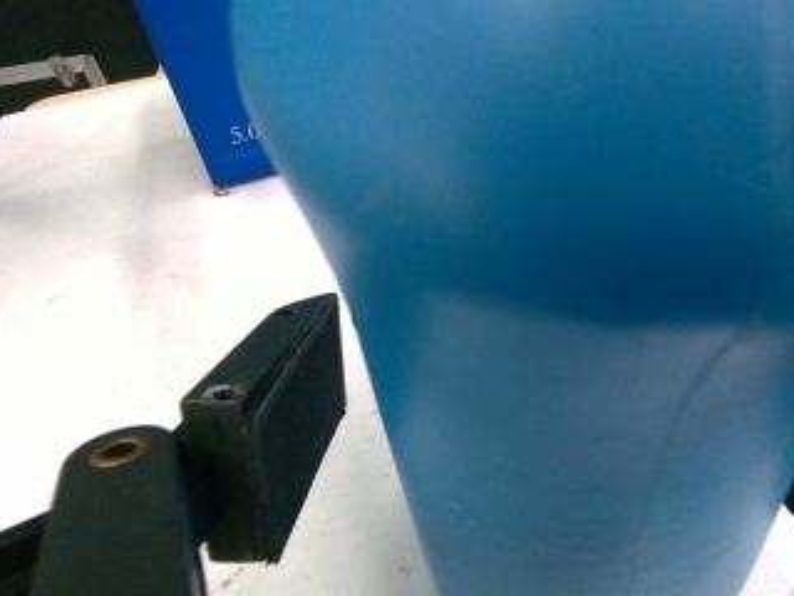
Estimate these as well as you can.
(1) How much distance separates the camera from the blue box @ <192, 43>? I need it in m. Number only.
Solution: 0.273
